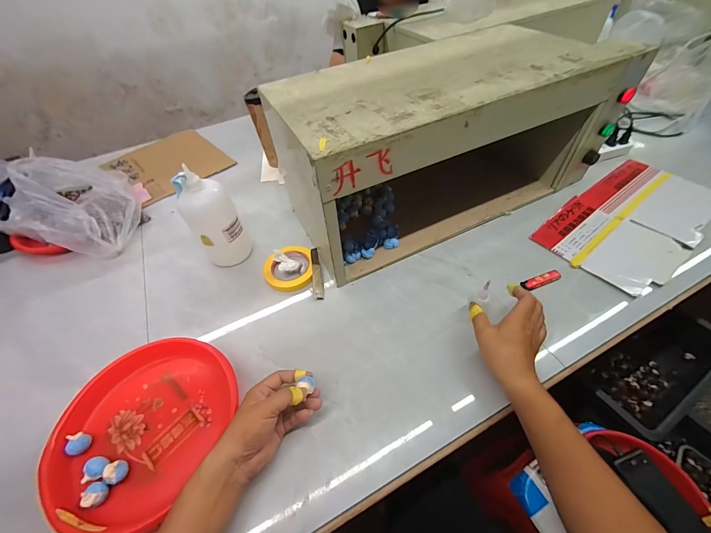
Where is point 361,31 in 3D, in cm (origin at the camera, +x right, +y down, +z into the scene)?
(1.6, -58.4, 75.1)

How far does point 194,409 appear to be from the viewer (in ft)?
1.51

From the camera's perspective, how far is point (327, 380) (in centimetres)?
48.1

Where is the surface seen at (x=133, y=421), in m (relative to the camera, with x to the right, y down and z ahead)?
(-0.334, 0.234, 0.456)

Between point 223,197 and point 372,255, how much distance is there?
1.008 ft

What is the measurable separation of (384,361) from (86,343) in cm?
54.4

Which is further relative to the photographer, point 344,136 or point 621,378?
point 621,378

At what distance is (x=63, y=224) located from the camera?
2.248ft

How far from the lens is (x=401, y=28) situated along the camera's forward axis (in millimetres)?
716

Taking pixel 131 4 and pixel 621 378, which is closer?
pixel 621 378

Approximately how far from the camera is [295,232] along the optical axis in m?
0.71

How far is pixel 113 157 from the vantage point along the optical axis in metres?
0.96

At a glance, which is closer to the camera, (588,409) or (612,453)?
(612,453)

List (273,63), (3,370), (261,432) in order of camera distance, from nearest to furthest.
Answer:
(261,432)
(3,370)
(273,63)

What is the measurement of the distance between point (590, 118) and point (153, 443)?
0.94 metres

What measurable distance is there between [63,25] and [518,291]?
216.7 cm

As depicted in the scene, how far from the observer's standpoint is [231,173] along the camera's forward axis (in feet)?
2.82

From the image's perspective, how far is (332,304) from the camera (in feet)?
1.88

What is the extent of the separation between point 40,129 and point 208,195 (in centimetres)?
187.8

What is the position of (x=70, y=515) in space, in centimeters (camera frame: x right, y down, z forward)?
(-34.9, 30.5, 37.1)

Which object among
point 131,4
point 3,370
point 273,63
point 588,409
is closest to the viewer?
point 3,370

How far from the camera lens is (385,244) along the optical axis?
63.2 cm

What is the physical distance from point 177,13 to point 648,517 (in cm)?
244.7
